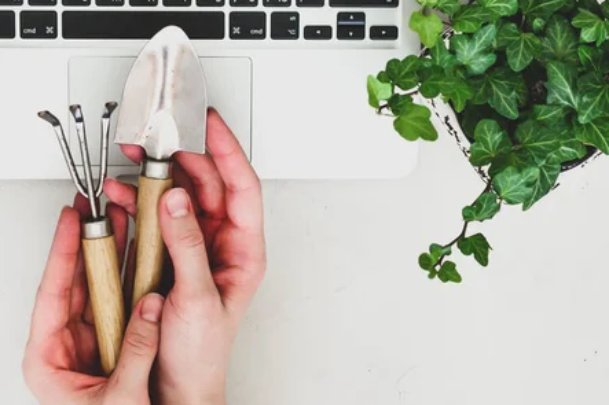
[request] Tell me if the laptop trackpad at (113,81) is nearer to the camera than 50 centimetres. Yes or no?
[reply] No.
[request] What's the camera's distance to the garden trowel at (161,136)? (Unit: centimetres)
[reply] 63.6 centimetres.
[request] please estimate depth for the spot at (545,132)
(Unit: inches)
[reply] Roughly 22.7 inches.
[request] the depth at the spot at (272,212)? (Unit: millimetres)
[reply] Maybe 706 millimetres.
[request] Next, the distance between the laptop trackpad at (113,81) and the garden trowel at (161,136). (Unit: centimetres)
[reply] Best guess: 4.9 centimetres.
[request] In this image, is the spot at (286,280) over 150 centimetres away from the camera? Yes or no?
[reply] No.
